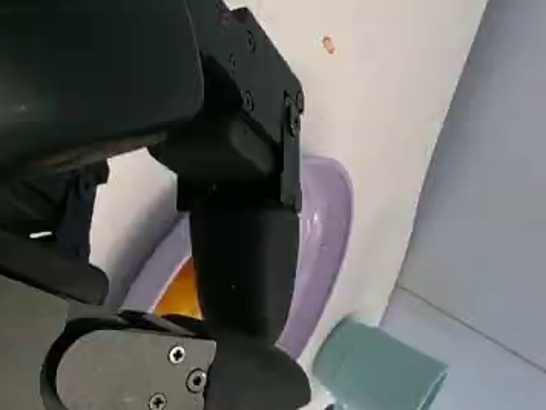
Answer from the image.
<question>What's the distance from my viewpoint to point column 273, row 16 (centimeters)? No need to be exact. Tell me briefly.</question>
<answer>Around 26 cm.</answer>
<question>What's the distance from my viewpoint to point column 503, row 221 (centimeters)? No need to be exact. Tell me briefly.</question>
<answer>Around 53 cm.</answer>
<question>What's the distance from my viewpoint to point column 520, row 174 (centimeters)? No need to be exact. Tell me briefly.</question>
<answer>Around 50 cm.</answer>
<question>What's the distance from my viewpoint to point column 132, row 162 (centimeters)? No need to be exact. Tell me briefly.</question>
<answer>Around 22 cm.</answer>
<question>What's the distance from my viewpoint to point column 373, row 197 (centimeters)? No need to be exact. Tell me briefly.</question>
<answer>Around 47 cm.</answer>
